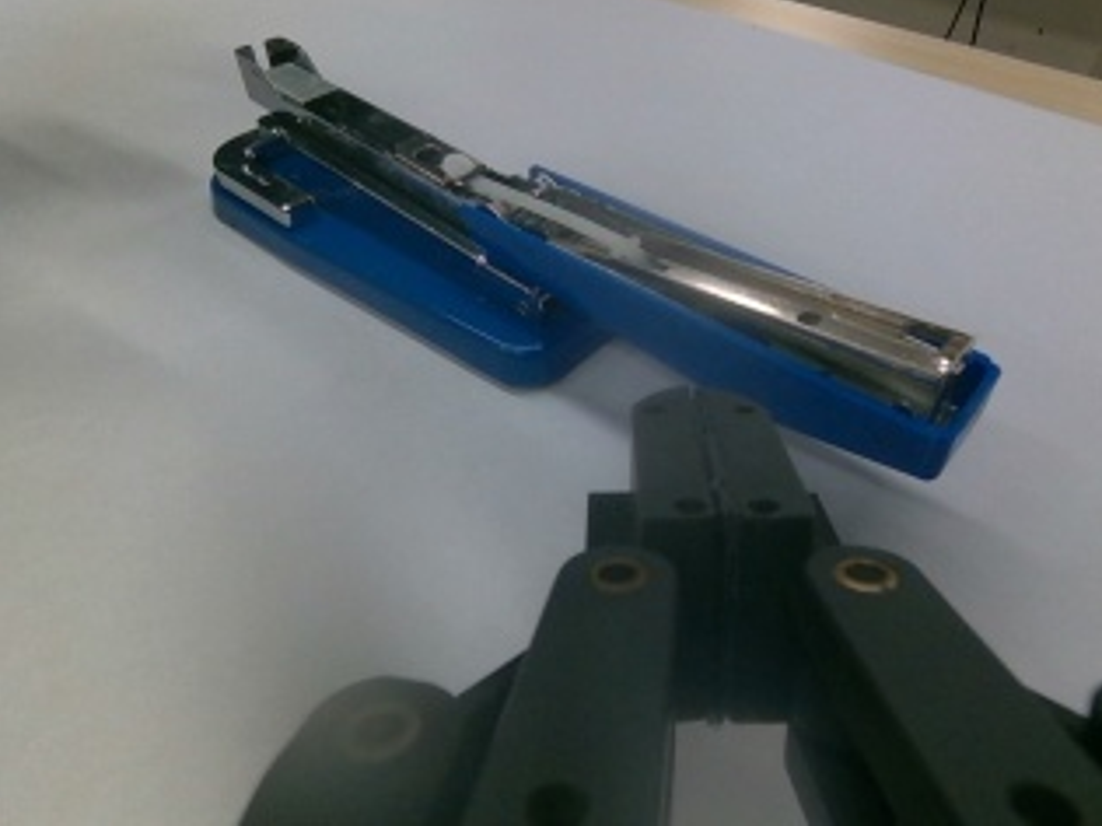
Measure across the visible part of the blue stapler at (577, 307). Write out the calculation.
Real span ≈ 4.3 cm
Edges: (545, 383), (623, 203)
Span in the image = √((623 − 545)² + (383 − 203)²) = 196 px
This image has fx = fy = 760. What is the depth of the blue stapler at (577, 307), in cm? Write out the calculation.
Depth = focal length × real span ÷ span in the image = 760 × 4.3 ÷ 196 = 16.7 cm
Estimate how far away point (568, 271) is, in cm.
15.9
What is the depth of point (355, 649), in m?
0.13
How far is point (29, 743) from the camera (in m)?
0.12
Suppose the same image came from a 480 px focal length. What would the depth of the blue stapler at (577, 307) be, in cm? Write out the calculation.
Depth = focal length × real span ÷ span in the image = 480 × 4.3 ÷ 196 = 10.5 cm
